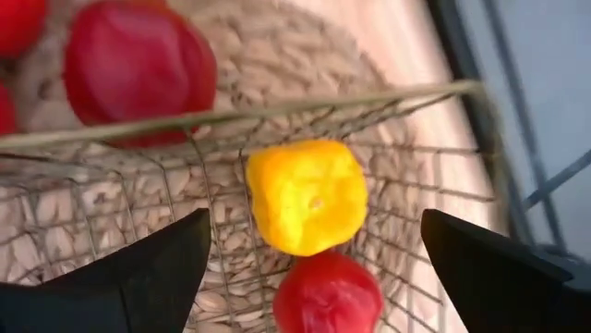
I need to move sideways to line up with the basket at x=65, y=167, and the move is 6.7 inches left.
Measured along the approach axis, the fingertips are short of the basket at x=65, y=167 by 3.8 inches.
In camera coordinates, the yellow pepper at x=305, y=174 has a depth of 6.9 inches.
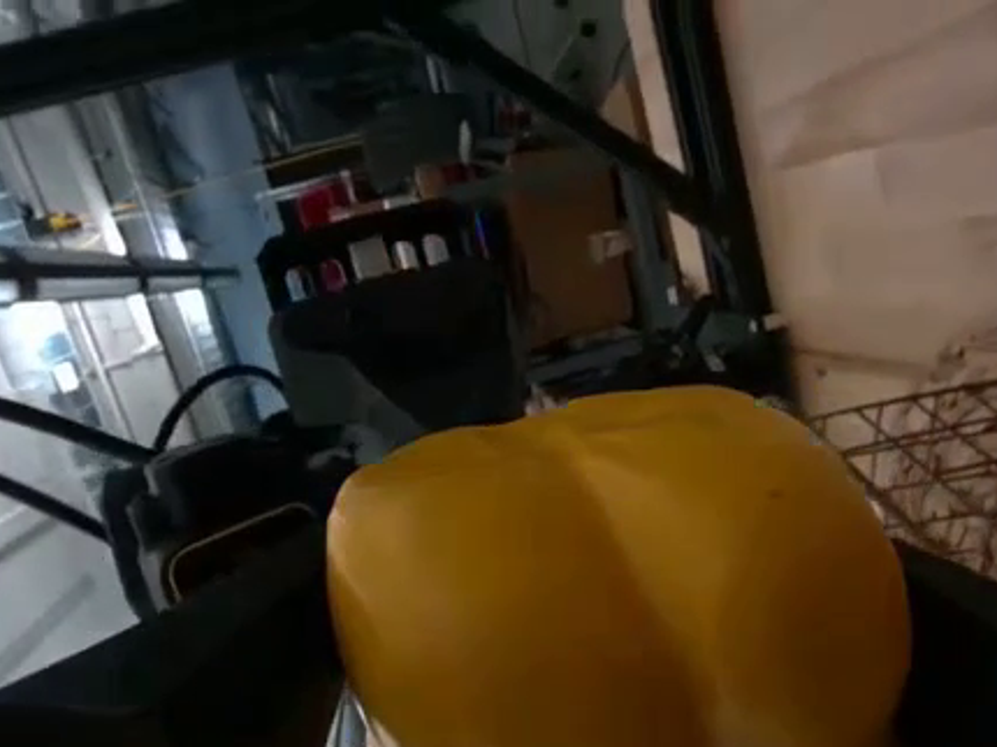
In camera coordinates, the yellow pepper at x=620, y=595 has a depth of 2.9 inches.
